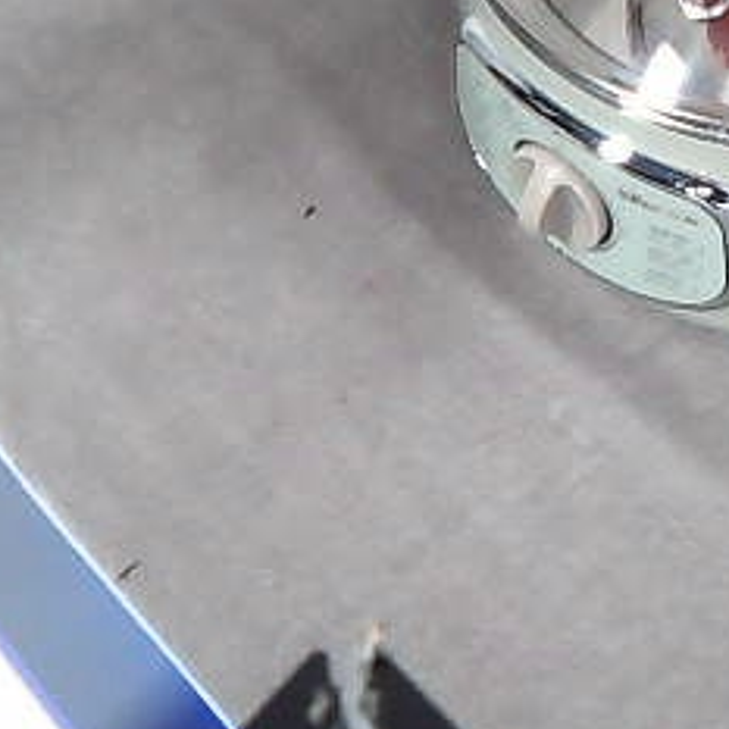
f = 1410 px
How broad is the knob at (561, 208), in mm? Digits only.
30
How far is the knob at (561, 208) from me, looking through this camera, in mm? Digits only.
437
